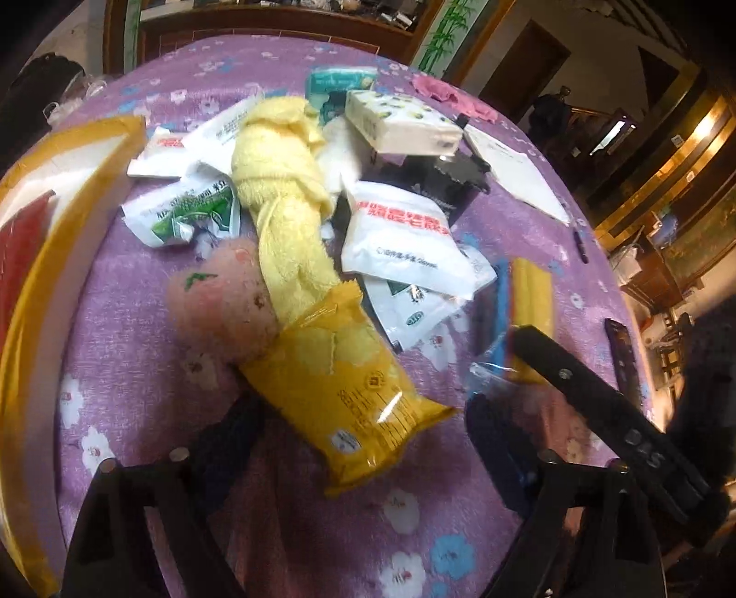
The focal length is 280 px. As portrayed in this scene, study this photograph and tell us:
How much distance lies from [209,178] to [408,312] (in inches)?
5.83

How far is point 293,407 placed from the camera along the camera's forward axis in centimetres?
10.3

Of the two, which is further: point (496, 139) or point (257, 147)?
point (496, 139)

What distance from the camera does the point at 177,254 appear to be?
0.420 ft

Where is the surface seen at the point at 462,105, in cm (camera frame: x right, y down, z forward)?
(18.8, -40.3, 40.2)

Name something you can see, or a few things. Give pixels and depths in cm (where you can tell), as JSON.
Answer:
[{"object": "yellow snack bag", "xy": [349, 391], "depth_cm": 10.2}, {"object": "pink plush toy", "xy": [221, 308], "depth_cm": 9.4}, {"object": "yellow towel", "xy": [281, 192], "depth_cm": 11.6}, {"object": "purple flowered tablecloth", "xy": [137, 322], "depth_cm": 10.7}, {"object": "yellow box", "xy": [51, 258]}, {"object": "tissue box", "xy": [399, 122], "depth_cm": 12.5}]

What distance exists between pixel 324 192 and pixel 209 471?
121mm

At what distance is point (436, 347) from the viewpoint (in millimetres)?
155

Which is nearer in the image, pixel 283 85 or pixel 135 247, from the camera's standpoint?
pixel 135 247

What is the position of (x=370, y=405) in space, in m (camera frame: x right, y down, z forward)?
(0.002, 0.032, 0.099)

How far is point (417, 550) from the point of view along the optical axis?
9.7 centimetres

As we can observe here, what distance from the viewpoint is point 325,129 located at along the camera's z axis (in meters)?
0.171

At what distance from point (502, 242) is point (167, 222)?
0.844 feet

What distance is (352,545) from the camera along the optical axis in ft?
0.304

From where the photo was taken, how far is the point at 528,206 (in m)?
0.298

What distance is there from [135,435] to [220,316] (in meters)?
0.072

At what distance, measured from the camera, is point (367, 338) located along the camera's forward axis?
0.368 feet
